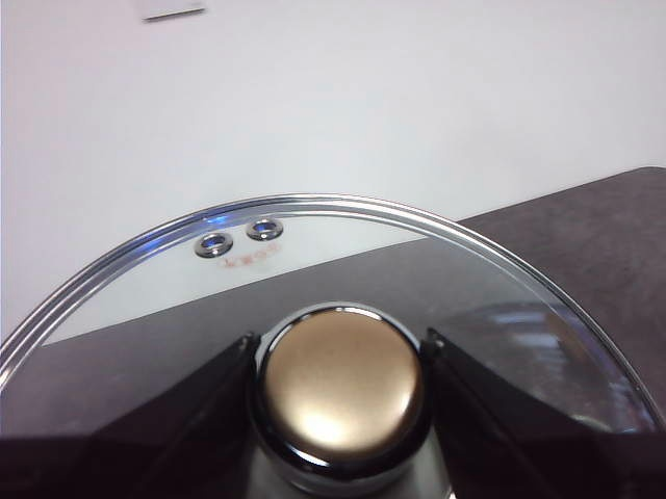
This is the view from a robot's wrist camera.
In the depth comparison of pixel (335, 189) and pixel (372, 383), the closer one is pixel (372, 383).
In the depth comparison of pixel (573, 329) and pixel (209, 123), the closer one is pixel (573, 329).
In the depth comparison of pixel (490, 374) and pixel (547, 247), the closer one is pixel (490, 374).
Seen from the camera, pixel (219, 230) lies at a depth of 23.3 cm.
The distance separating pixel (372, 383) and pixel (490, 374) is roughly 2.5 cm.
